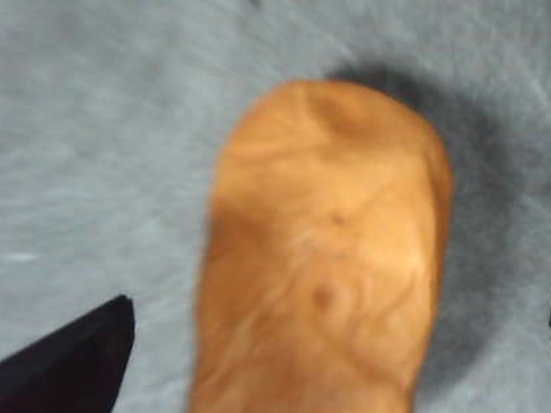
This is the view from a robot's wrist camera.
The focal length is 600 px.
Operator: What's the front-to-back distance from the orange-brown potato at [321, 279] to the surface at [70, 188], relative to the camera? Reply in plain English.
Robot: How much farther the surface at [70, 188] is than the orange-brown potato at [321, 279] from the camera: 57 mm.
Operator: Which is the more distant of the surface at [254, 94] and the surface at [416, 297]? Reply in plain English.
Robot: Of the surface at [254, 94] and the surface at [416, 297], the camera is farther from the surface at [254, 94].
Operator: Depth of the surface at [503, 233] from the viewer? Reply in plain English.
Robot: Measured from the camera, the surface at [503, 233] is 148 mm away.
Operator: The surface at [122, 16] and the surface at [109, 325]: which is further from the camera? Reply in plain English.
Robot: Ranking the surface at [122, 16] and the surface at [109, 325] by depth, the farther comes out as the surface at [122, 16].
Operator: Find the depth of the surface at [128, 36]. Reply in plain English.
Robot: The distance from the camera to the surface at [128, 36] is 168 mm.
